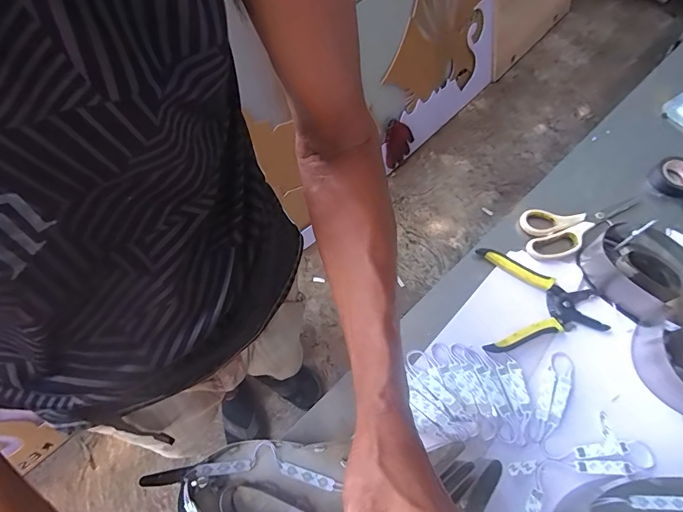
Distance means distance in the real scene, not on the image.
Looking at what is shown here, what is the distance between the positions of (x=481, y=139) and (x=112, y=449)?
1670 mm

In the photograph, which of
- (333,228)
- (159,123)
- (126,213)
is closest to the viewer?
(159,123)

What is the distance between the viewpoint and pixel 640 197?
0.64 metres

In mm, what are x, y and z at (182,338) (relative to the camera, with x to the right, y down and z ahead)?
(-121, 62, 307)

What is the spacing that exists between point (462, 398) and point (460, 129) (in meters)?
1.42

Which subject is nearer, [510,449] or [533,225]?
[510,449]

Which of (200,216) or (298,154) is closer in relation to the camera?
(200,216)

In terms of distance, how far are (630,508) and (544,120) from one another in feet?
5.39

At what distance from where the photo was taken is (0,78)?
14.5cm

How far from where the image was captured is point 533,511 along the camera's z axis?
42.8 centimetres

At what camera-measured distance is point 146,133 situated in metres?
0.20

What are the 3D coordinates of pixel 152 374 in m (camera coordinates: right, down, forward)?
(-0.145, 0.091, 0.309)

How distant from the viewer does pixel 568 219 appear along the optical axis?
601mm

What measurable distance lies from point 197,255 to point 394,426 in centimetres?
18.7

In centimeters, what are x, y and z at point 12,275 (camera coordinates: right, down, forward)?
(-16.8, 1.0, 20.1)

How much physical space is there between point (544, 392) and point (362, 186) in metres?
0.34

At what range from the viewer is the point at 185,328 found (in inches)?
11.97

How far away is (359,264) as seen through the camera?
0.34 m

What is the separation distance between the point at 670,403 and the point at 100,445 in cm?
132.1

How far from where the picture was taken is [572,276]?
57.3 cm

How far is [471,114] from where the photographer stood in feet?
5.97

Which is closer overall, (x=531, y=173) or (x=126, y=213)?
(x=126, y=213)

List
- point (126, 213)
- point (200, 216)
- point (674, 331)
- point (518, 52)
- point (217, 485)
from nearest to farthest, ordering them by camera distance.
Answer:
1. point (126, 213)
2. point (200, 216)
3. point (217, 485)
4. point (674, 331)
5. point (518, 52)
